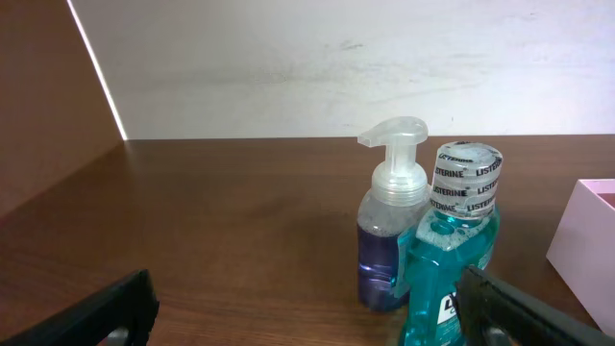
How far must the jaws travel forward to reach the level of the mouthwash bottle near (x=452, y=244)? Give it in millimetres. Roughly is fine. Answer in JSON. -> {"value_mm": 59}
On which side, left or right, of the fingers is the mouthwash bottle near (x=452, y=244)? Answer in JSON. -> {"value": "right"}
